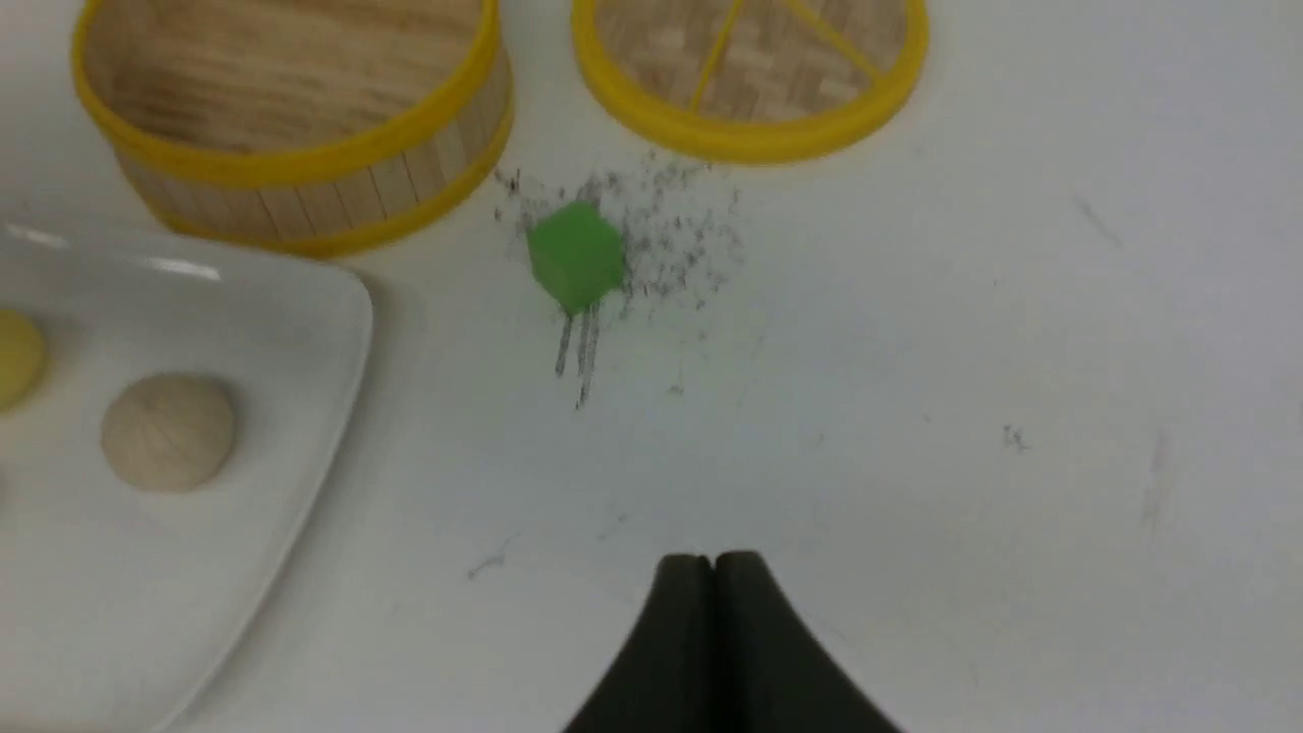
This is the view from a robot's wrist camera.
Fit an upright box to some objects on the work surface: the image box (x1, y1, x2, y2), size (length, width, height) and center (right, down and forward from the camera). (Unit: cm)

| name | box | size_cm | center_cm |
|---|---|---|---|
| green block | [527, 202, 625, 317] | [3.9, 3.5, 3.6] | [-3.8, -5.3, 46.5] |

